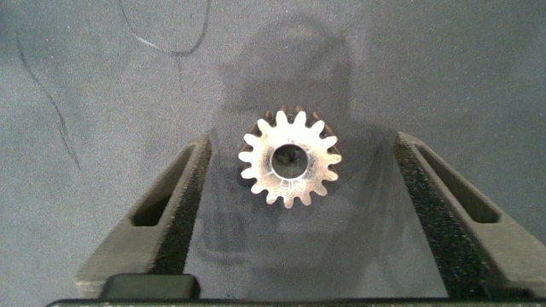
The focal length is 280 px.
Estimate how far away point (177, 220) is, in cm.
8.2
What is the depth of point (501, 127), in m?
0.127
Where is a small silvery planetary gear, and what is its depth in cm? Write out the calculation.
Pixel: (279, 158)
Opposite edges: (254, 193), (325, 125)
Span in pixels = sqrt((325 - 254)^2 + (193 - 125)^2) = 98 px
Actual span: about 4.0 cm
Depth = focal length * actual span / span in pixels = 280 * 4.0 / 98 = 11.4 cm
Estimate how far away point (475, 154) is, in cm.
13.1
